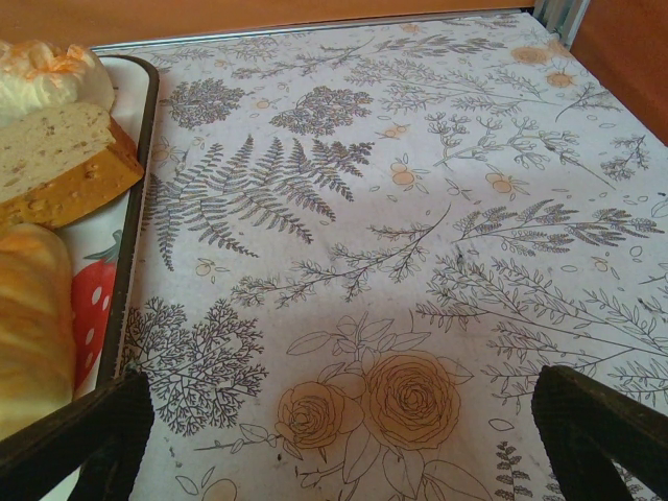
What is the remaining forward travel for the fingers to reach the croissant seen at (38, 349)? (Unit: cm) 4.2 centimetres
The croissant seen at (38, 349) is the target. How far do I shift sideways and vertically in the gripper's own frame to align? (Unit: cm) left 10.9 centimetres, down 2.4 centimetres
